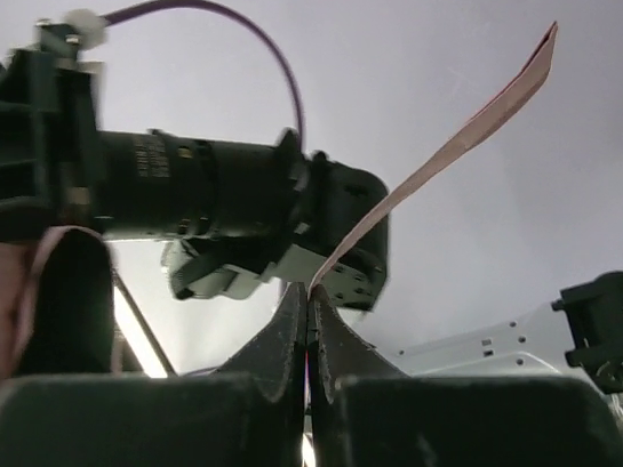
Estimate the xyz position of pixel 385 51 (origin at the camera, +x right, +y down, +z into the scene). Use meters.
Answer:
(0.097, -0.238, 0.589)

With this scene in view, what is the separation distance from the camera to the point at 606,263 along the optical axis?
622mm

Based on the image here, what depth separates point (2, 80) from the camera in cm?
19.9

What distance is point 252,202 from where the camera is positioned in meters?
0.250

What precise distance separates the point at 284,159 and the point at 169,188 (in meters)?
0.071

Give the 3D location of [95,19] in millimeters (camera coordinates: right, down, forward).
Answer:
(-128, -127, 266)

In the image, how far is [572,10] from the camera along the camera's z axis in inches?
20.21

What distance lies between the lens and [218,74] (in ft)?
2.146

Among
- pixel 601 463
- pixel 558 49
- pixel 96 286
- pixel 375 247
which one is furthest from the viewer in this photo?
pixel 558 49

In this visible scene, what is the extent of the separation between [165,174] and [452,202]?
505 mm

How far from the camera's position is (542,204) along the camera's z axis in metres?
0.613

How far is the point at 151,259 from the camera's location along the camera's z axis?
83.4cm

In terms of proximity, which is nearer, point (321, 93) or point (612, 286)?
point (612, 286)

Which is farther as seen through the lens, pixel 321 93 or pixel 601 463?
pixel 321 93

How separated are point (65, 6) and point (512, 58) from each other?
637mm

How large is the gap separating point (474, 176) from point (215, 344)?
0.582 m

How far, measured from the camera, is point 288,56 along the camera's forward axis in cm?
62.4

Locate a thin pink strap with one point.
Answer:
[441, 155]
